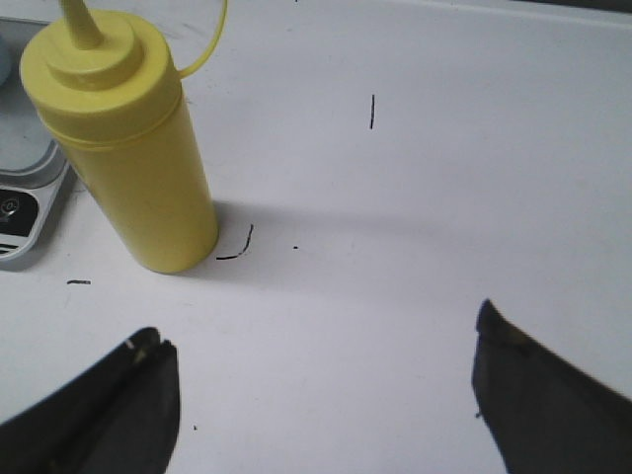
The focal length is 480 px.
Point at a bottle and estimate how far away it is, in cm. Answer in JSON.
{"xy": [100, 74], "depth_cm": 19.4}
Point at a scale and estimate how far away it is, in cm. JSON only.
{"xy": [34, 165], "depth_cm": 33.1}
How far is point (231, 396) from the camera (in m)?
0.299
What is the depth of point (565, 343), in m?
0.324
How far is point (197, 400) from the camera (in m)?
0.297
